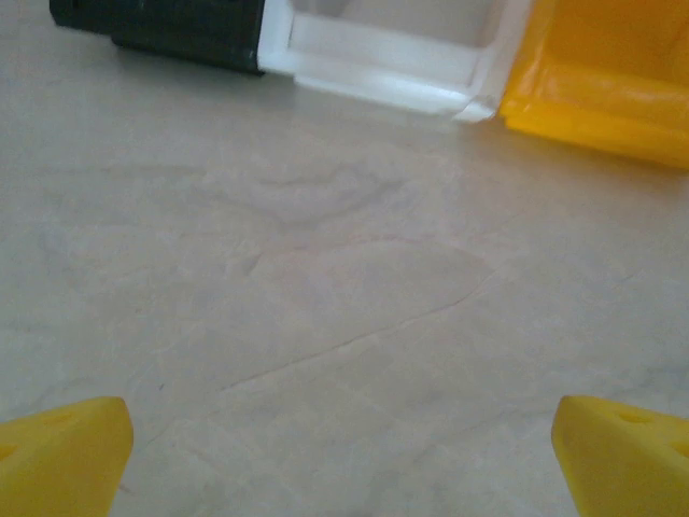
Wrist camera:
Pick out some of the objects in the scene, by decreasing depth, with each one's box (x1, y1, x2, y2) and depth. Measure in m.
1. white plastic bin: [258, 0, 531, 121], 0.188 m
2. yellow plastic bin: [501, 0, 689, 168], 0.182 m

